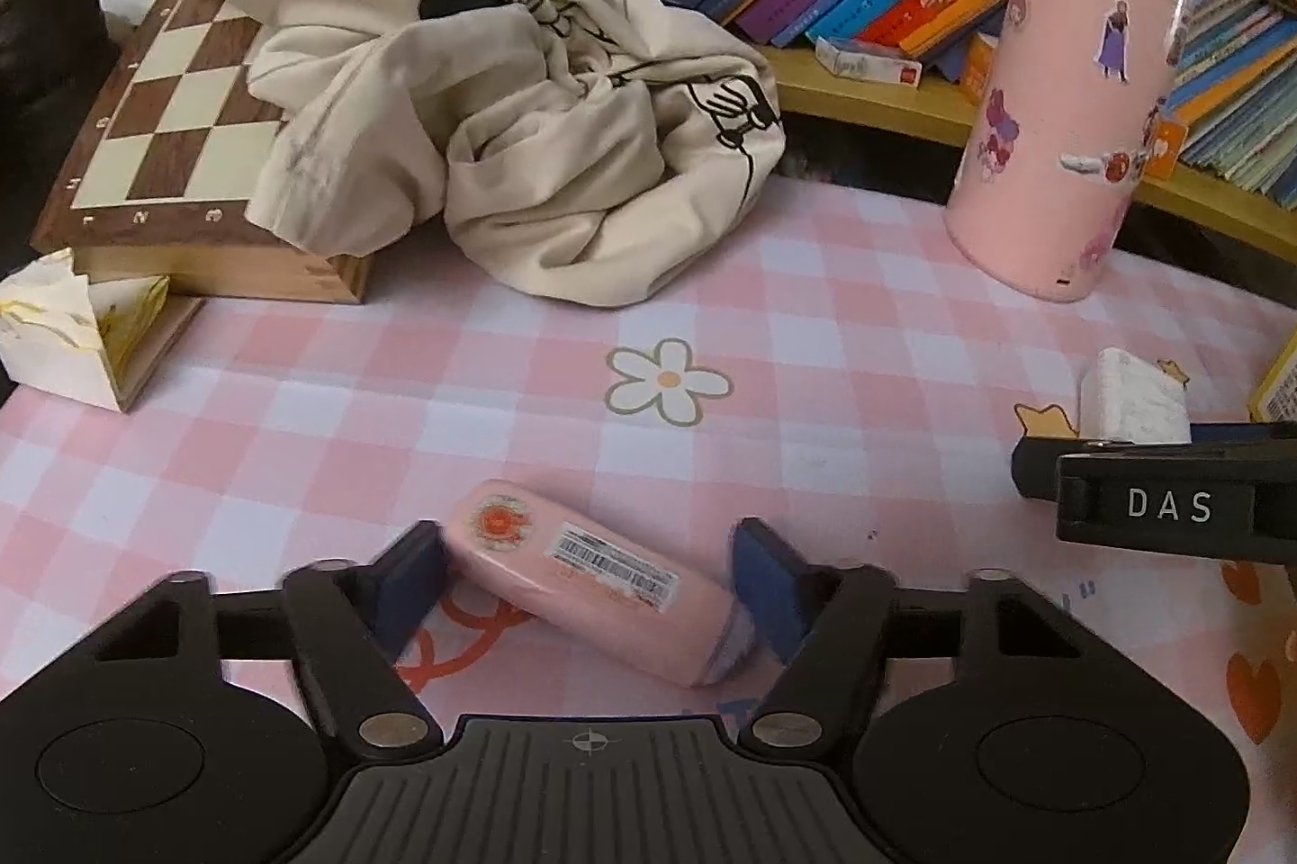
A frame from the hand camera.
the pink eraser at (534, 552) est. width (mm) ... 24
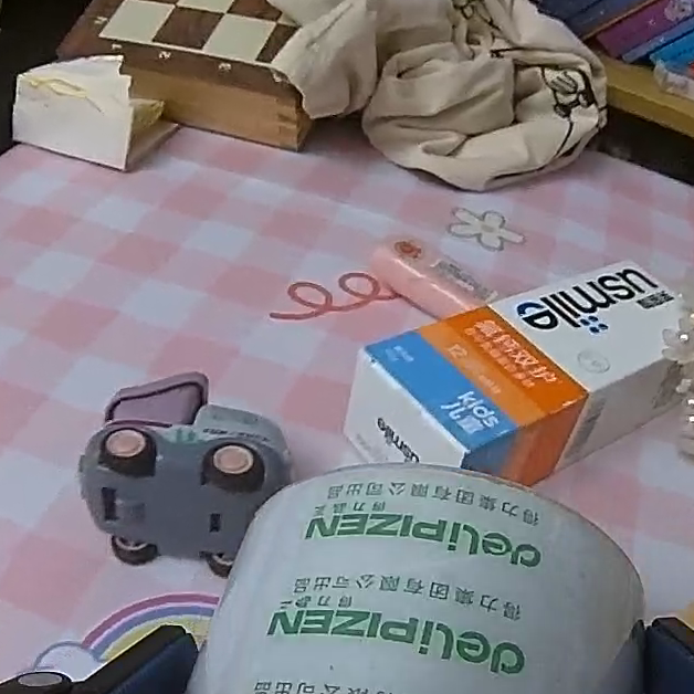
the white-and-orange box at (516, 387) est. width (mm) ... 63
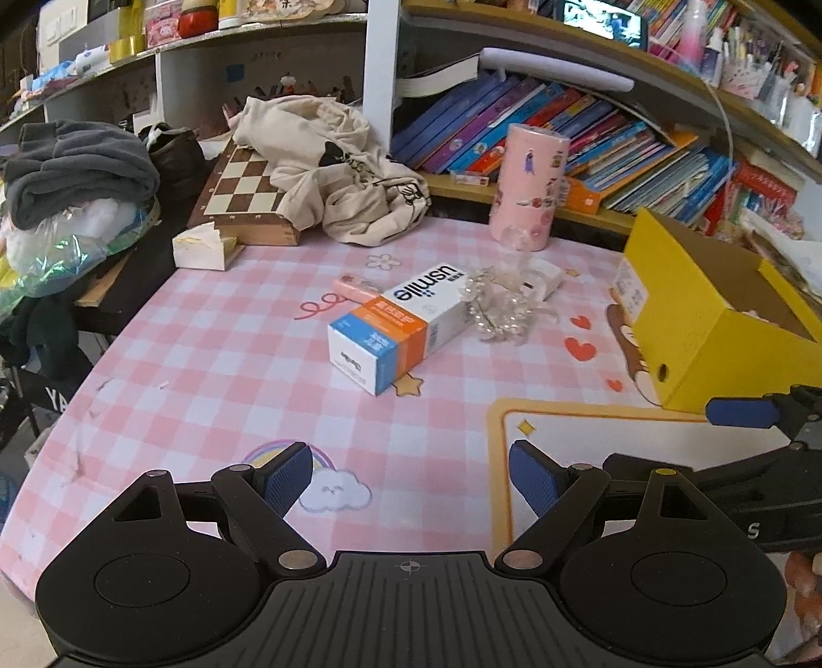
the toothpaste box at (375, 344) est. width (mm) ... 62
